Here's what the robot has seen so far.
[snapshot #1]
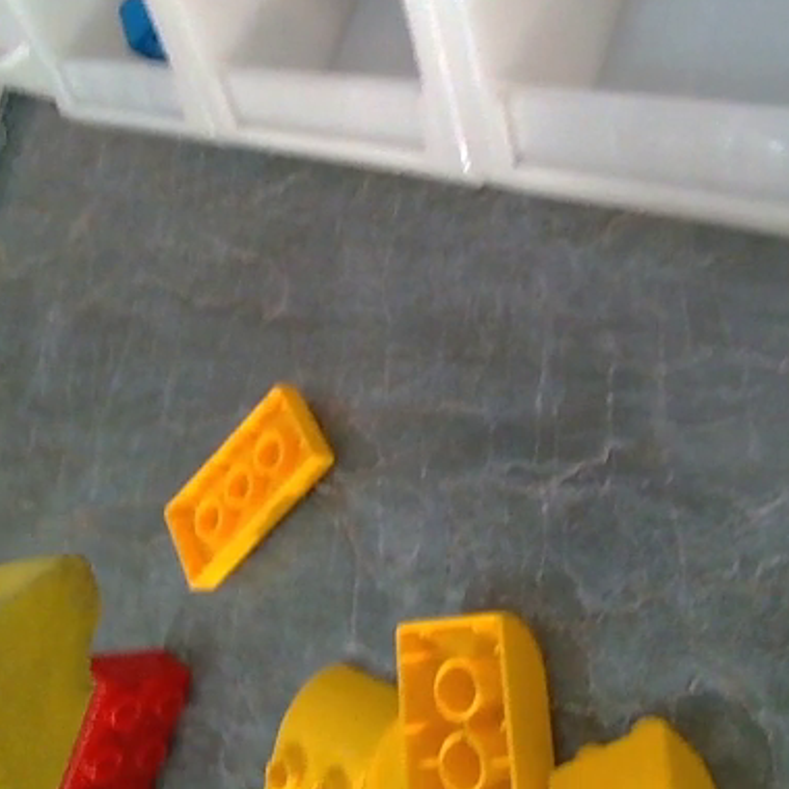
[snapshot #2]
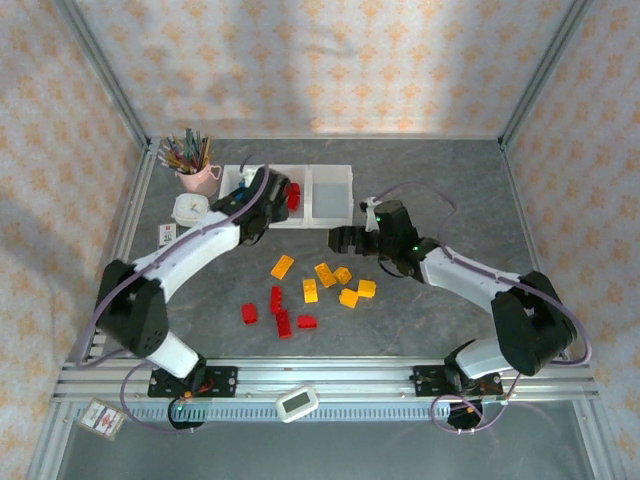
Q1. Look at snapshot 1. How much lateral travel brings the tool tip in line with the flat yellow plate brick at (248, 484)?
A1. 86 millimeters left

